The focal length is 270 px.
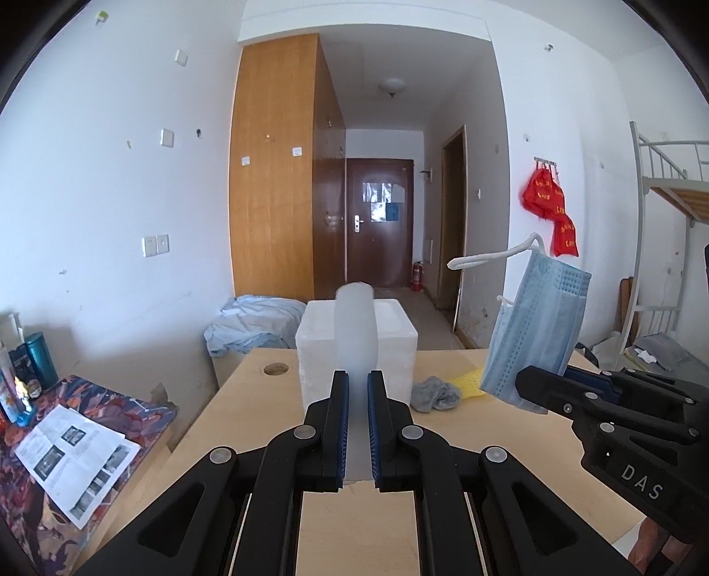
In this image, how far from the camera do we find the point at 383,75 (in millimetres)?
1881

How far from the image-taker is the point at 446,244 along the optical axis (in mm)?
2971

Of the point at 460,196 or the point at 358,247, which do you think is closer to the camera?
the point at 460,196

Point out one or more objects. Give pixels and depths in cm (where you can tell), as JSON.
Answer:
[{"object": "white foam box", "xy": [317, 356], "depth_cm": 37.6}, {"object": "translucent foam sheet", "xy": [355, 328], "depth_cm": 14.1}, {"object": "open leaflet", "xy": [75, 457]}, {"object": "wooden table", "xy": [248, 399], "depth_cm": 47.3}, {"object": "crumpled gray cloth", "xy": [434, 395], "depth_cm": 45.8}]

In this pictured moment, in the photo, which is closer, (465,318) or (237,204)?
(237,204)

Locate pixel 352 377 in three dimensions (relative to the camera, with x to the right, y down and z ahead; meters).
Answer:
(-0.002, 0.032, 0.125)

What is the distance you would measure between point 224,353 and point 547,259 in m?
1.509

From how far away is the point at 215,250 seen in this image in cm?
150.0

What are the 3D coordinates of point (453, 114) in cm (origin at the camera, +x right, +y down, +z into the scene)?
(100.0, -198.8, 213.6)

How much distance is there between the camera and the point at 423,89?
209.9cm

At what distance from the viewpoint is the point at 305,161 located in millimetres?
1512

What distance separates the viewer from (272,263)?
1.727 meters

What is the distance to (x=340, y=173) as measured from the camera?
314.5cm

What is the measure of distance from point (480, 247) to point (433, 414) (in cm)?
188.3

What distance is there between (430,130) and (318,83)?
2.270 meters

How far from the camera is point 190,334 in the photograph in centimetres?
125.5

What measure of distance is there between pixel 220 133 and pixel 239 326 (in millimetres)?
1235

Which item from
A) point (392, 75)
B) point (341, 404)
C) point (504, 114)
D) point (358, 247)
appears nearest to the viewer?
point (341, 404)
